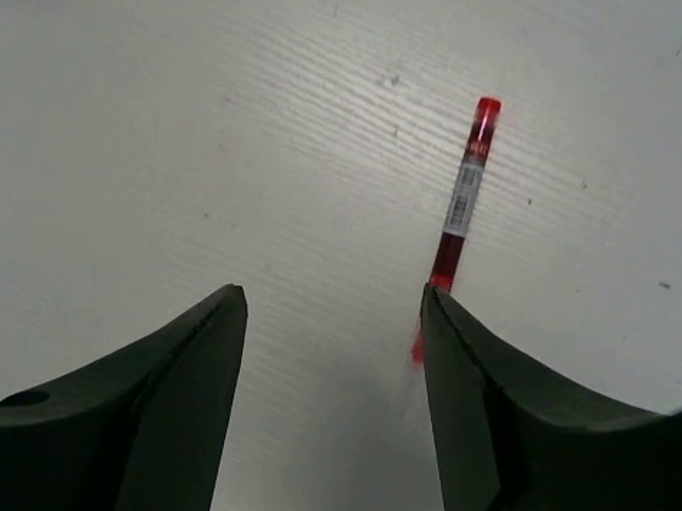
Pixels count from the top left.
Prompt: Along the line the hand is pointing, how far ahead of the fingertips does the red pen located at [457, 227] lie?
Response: That'd be 69 mm.

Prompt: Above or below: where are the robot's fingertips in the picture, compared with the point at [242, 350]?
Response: The robot's fingertips appear above the point at [242, 350] in the picture.

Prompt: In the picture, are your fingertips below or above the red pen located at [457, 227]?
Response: In the picture, the fingertips are below the red pen located at [457, 227].

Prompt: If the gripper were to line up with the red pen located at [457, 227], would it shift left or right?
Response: Looks like right.

